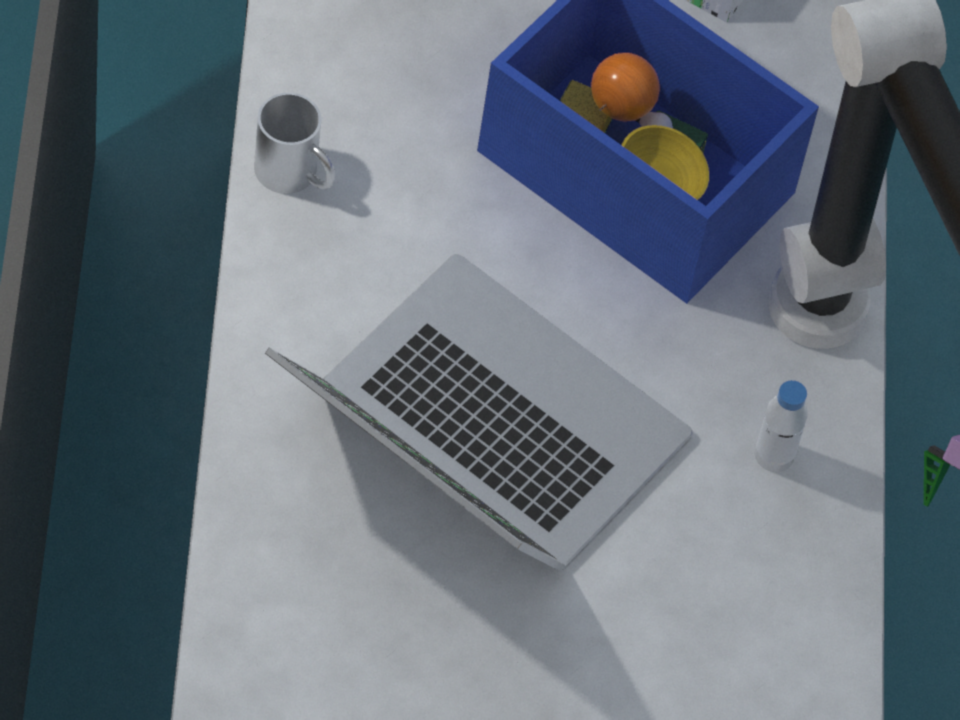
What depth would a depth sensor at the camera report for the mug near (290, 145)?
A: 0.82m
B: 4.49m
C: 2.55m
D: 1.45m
B
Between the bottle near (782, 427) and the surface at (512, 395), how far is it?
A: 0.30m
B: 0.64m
A
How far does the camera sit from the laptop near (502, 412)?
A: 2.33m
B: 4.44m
B
